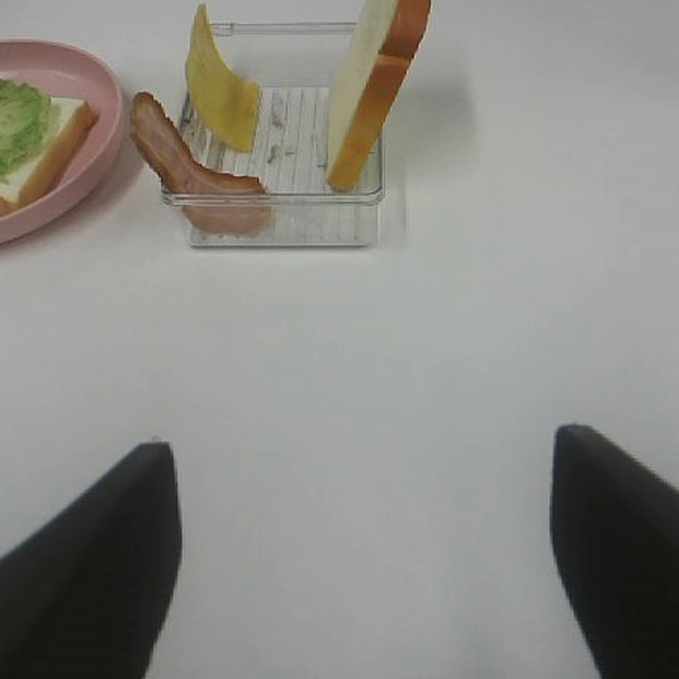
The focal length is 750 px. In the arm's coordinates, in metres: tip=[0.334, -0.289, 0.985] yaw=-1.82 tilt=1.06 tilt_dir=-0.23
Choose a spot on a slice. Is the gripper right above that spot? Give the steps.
Slice: pixel (392, 23)
Where the gripper would land: below the picture
Offset right in the picture ≈ 0.022 m
Offset up in the picture ≈ 0.314 m
Picture right, in the arm's axes = (cos(yaw), sin(yaw)) = (cos(-1.82), sin(-1.82)) = (-0.247, -0.969)
Picture up, in the arm's axes = (-sin(yaw), cos(yaw)) = (0.969, -0.247)
Move = offset right × picture right + offset up × picture up = 0.022 × (-0.247, -0.969) + 0.314 × (0.969, -0.247) = (0.299, -0.099) m
Target = tip + move = (0.334, -0.289) + (0.299, -0.099) = (0.633, -0.388) m
Distance to move = √(0.299² + (-0.099)²) = 0.315 m
Lined up (within 0.02 m)? 0.315 ≥ 0.02, so no
